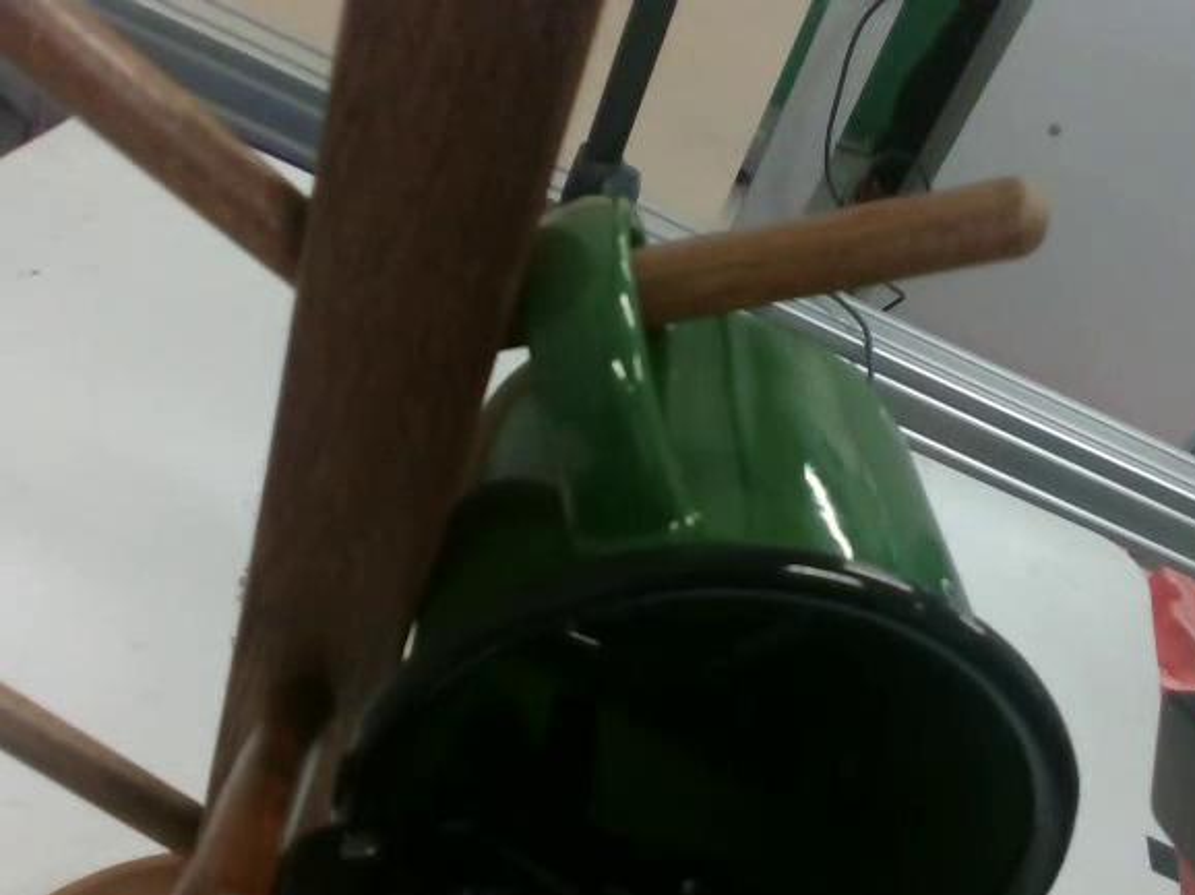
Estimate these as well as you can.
Scanning the photo from top to bottom, do you reach the green mug after the round wooden peg?
Answer:
yes
Compared with the right side of the image, does the left side show more or less of the green mug?
Answer:
less
